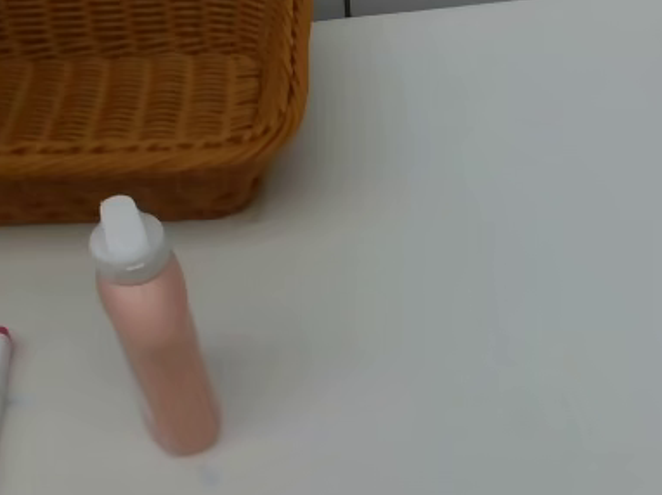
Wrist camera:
In this picture, how far from the camera is the point at <439, 218>, in centimeters?
About 54.3cm
Distance of the point at <181, 51> from camera < 30cm? True or false?
False
Estimate the camera's range to the point at <489, 383>. Measure in centimeters.
About 46.3cm
From the camera's point of view, which is nearer: the point at <12, 40> or the point at <584, 333>?
The point at <584, 333>
what depth is the point at <78, 480> at
Measure in centimeters.
About 44.1cm
